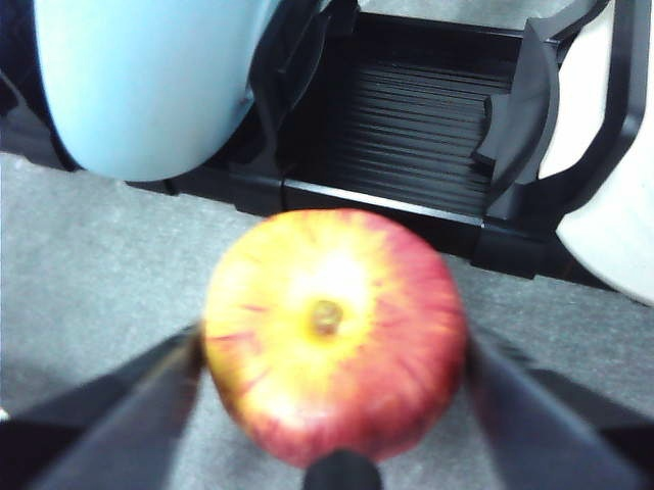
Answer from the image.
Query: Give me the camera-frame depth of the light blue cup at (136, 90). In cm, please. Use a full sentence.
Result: Measured from the camera, the light blue cup at (136, 90) is 9.7 centimetres away.
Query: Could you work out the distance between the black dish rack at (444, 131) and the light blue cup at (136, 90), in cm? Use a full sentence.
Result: The 3D distance between the black dish rack at (444, 131) and the light blue cup at (136, 90) comes to 14.2 centimetres.
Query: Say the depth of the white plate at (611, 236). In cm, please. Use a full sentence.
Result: The camera sees the white plate at (611, 236) at a depth of 13.1 centimetres.
